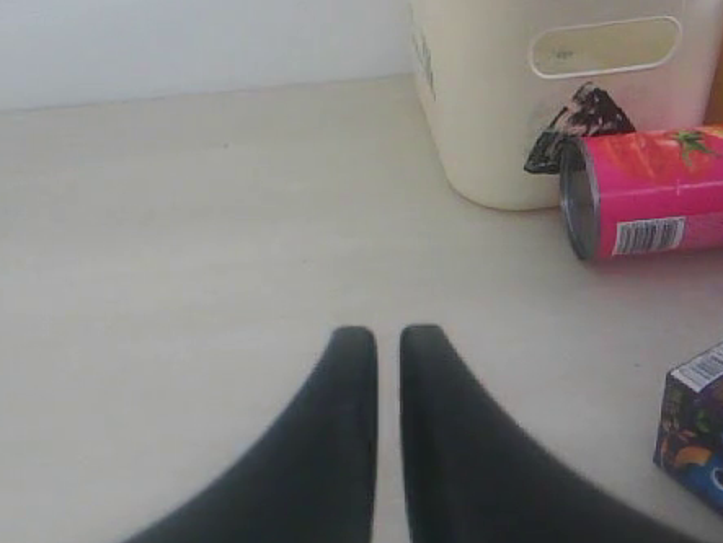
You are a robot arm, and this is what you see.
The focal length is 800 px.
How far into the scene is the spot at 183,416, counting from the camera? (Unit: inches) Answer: 15.0 inches
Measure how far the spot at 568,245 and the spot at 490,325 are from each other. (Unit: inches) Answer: 3.3 inches
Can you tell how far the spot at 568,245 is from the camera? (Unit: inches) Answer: 18.2 inches
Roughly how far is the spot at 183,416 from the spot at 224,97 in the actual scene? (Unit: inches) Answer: 14.3 inches
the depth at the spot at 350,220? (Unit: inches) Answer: 19.8 inches
